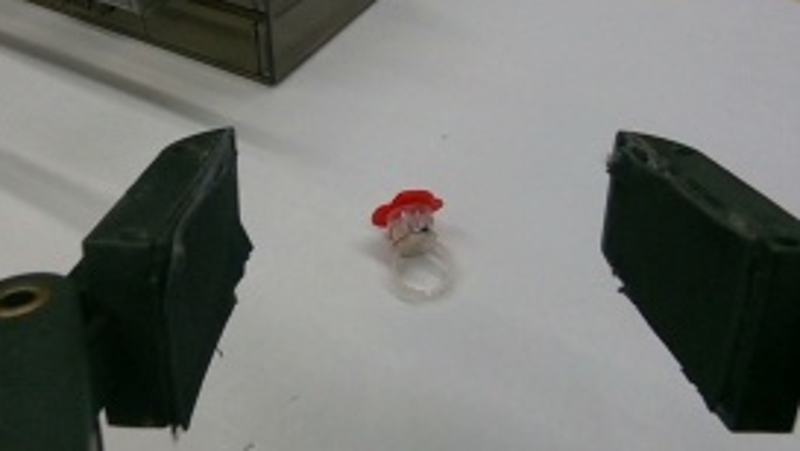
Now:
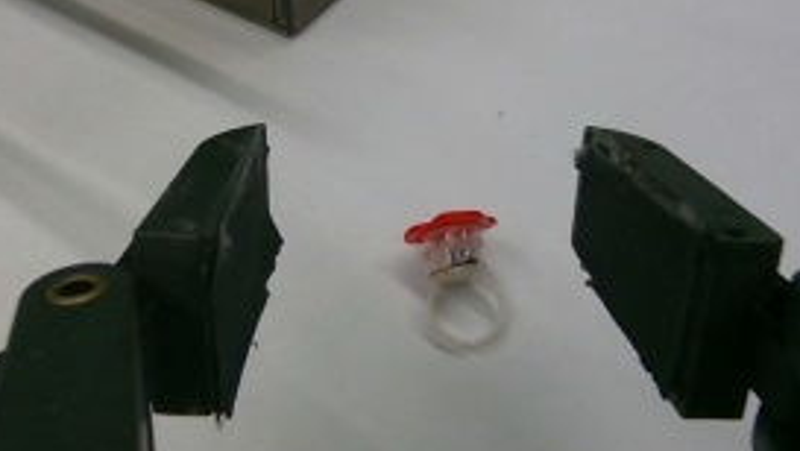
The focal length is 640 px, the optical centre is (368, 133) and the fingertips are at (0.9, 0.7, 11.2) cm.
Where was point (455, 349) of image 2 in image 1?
[415, 300]
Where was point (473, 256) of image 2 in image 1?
[425, 226]
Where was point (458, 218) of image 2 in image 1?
[412, 196]
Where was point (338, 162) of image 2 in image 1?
[315, 175]
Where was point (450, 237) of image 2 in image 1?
[406, 214]
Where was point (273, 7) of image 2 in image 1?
[259, 61]
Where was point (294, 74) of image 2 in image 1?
[277, 114]
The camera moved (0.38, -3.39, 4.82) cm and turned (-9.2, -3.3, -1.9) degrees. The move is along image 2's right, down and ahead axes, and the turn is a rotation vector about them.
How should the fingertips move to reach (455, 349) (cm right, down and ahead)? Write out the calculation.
Same point in image 1: (415, 300)
Lens distortion: small
Corrected for the turn = (415, 300) rotated by (9.2, 3.3, 1.9) degrees = (447, 196)
Disparity in y = 196 - 349 = -153 px
Pixels from centre = 196 - 133 = 63 px
Depth = (focal length * move down - pixels from centre * move ahead) / disparity = (640 * (-3.39) - 63 * 4.82) / (-153) = (-2169.6 - 303.66) / (-153) = -2473.26 / (-153) = 16.2 cm
Right of the camera = (x - centre x) * depth / focal length = (455 - 368) * 16.2 / 640 = 2.2 cm
Down from the camera = (y - centre y) * depth / focal length = (349 - 133) * 16.2 / 640 = 5.5 cm
From the fingertips = (right, down, depth) - fingertips = (2.2, 5.5, 16.2) - (0.9, 0.7, 11.2) = (1.3, 4.8, 5.0) cm
Between the fingers? no
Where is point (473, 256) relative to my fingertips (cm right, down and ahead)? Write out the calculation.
Same point in image 1: (425, 226)
Lens distortion: small
Corrected for the turn = (425, 226) rotated by (9.2, 3.3, 1.9) degrees = (460, 125)
Disparity in y = 125 - 256 = -131 px
Pixels from centre = 125 - 133 = -8 px
Depth = (focal length * move down - pixels from centre * move ahead) / disparity = (640 * (-3.39) - (-8) * 4.82) / (-131) = (-2169.6 - (-38.56)) / (-131) = -2131.04 / (-131) = 16.3 cm
Right of the camera = (x - centre x) * depth / focal length = (473 - 368) * 16.3 / 640 = 2.7 cm
Down from the camera = (y - centre y) * depth / focal length = (256 - 133) * 16.3 / 640 = 3.1 cm
From the fingertips = (right, down, depth) - fingertips = (2.7, 3.1, 16.3) - (0.9, 0.7, 11.2) = (1.8, 2.4, 5.1) cm
Between the fingers? no
